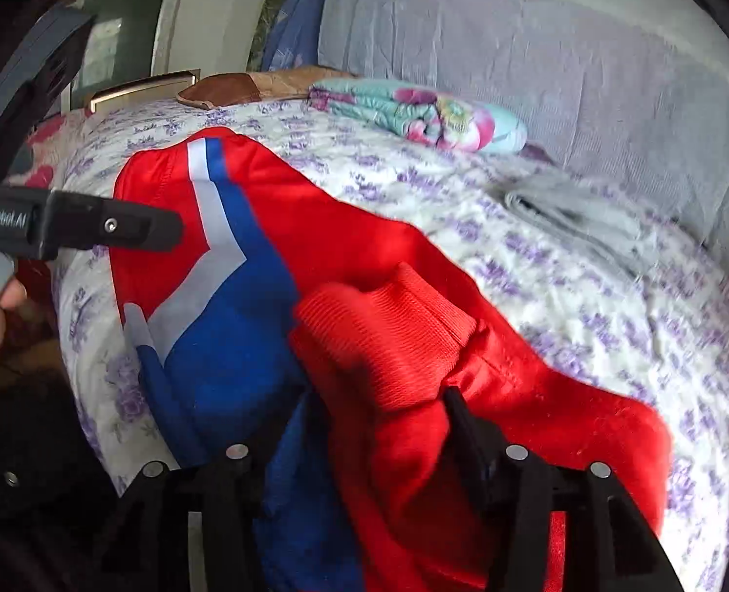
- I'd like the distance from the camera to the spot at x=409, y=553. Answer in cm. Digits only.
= 6
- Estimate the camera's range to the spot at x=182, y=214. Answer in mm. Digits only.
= 182
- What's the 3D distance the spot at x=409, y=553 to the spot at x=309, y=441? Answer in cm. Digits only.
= 5
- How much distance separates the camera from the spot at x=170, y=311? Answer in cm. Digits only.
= 13
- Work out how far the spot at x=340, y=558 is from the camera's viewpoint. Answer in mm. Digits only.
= 70
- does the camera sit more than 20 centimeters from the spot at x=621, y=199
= Yes.
